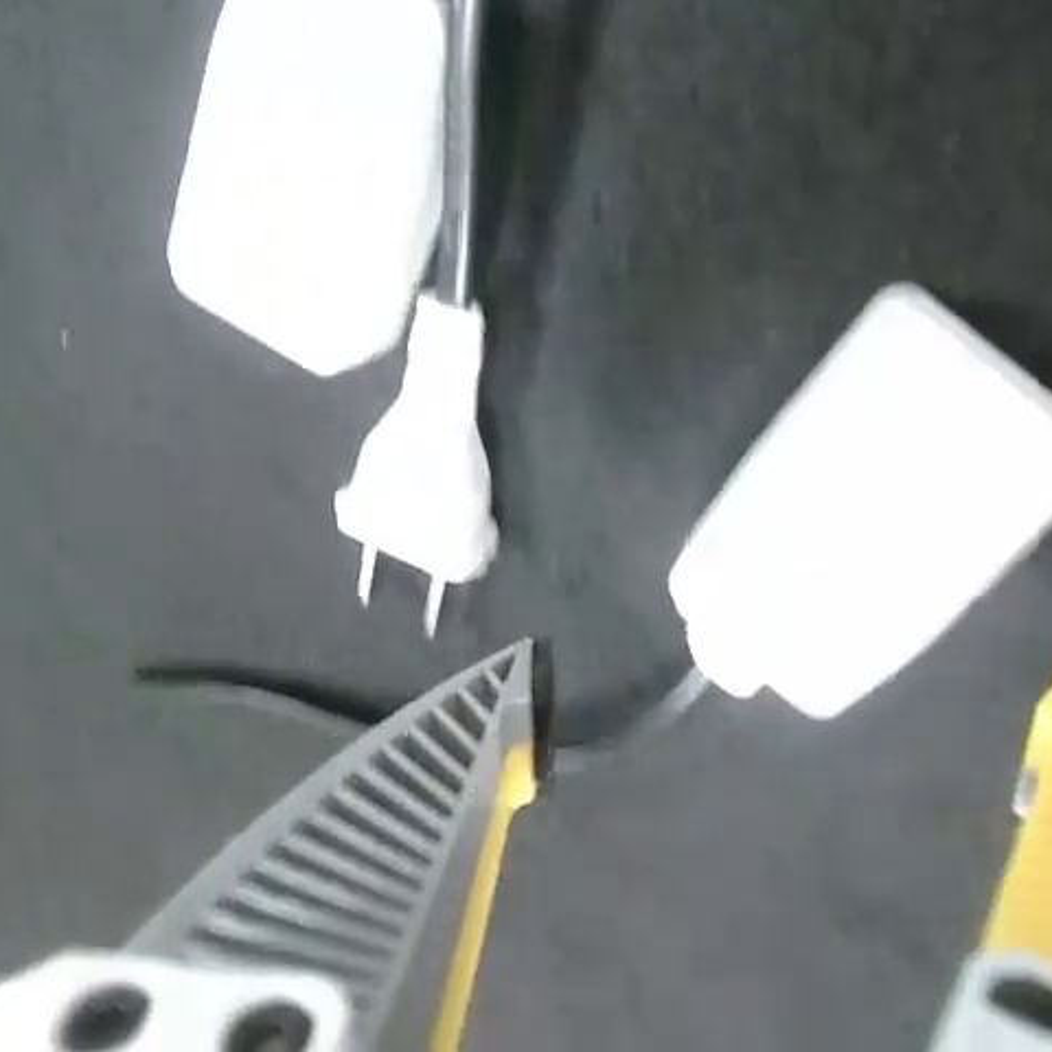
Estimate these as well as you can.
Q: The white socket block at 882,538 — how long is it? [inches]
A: 2.4 inches.
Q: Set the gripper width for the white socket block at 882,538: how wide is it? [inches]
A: Somewhere near 1.3 inches.
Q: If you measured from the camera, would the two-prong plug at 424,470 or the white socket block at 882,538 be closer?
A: The white socket block is the nearer one.
